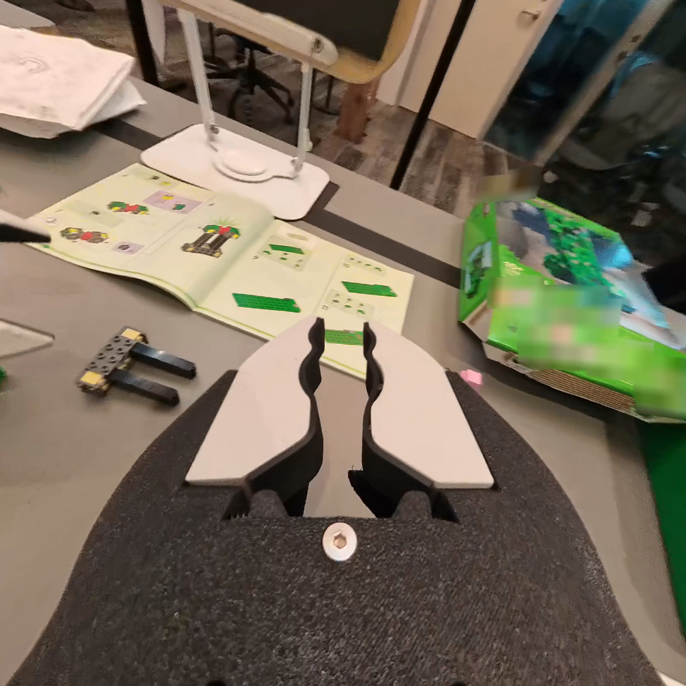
Determine the distance from point column 427, row 198 to the booklet @ column 222, row 256. Measure in millimetres. No need to be exact. Don't use digits.
Answer:
two thousand seventy-one millimetres
Given 100 millimetres, is point column 174, row 354 nearer the camera than that? (Y/N)
Answer:
N
Please tell me the depth of the booklet @ column 222, row 256 as seen from the camera. Measure in millimetres. No need to be exact. Don't use digits.
Answer:
three hundred one millimetres
How much extra depth does point column 531, row 155 have over point column 503, row 49? Measure in millimetres. No need to be exact. Don't use digits.
Answer:
five hundred seventy millimetres
At what distance from the camera does point column 252, row 123 appear? Measure in millimetres. No need to be exact. Don't use digits.
Answer:
one thousand nine hundred seventy millimetres
Need the closer of point column 9, row 50 and point column 31, row 578 to the camera.
Answer:
point column 31, row 578
Please compute the straight-line distance between point column 531, row 155 and point column 174, row 354. Measure in millimetres. No need to be exact. Don't use digits.
Answer:
four thousand one hundred forty millimetres
Any idea how far point column 9, row 50 is from point column 503, row 49? Measure in millimetres. No need to be exact. Don't use digits.
Answer:
three thousand six hundred twenty-one millimetres
